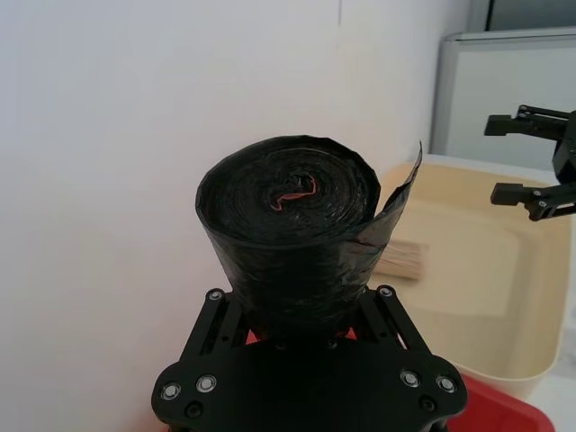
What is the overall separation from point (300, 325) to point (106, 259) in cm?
17.4

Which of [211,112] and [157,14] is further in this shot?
[211,112]

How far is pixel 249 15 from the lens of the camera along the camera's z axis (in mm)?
295

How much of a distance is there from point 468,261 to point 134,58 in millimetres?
477

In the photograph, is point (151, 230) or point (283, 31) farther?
point (283, 31)

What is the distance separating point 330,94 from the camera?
43.9 centimetres

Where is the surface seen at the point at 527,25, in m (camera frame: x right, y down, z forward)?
(0.600, -0.478, 0.874)

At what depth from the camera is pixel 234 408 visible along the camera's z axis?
0.323 ft

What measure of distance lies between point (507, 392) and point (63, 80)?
14.82 inches

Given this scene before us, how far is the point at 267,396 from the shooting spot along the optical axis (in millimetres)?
101

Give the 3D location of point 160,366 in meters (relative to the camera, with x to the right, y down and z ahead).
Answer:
(-0.107, 0.126, 0.298)

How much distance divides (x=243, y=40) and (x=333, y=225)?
25.6 centimetres

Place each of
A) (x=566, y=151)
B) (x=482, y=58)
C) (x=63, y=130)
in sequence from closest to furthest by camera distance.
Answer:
(x=63, y=130)
(x=566, y=151)
(x=482, y=58)

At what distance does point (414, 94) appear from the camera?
27.07 inches

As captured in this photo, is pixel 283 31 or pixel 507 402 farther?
pixel 283 31

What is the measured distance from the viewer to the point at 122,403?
27.2 centimetres

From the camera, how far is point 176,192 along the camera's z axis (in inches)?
10.89

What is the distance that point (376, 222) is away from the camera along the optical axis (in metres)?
0.09

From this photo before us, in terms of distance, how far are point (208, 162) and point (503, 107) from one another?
0.74 metres

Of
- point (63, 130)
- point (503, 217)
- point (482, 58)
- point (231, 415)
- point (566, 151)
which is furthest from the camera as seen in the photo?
point (482, 58)

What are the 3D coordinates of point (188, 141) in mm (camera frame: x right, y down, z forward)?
(-77, -59, 275)

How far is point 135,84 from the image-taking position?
0.745 feet

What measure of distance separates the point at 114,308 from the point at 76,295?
0.03 m
